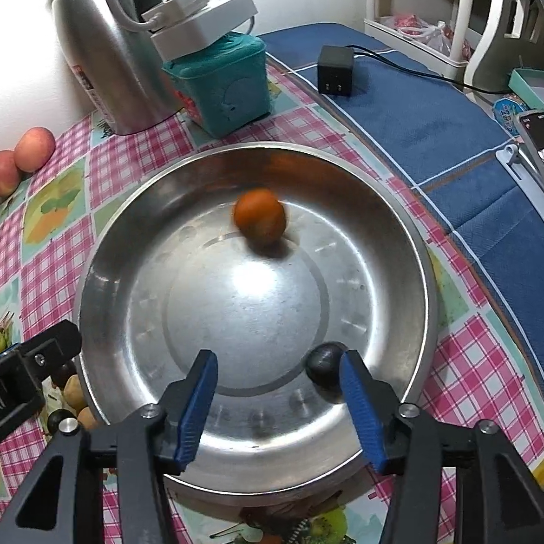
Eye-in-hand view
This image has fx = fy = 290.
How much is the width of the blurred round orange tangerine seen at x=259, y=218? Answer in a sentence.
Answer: The width across the blurred round orange tangerine seen at x=259, y=218 works out to 0.035 metres.
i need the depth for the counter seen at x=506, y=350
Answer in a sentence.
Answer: From the look of it, the counter seen at x=506, y=350 is 0.146 metres from the camera.
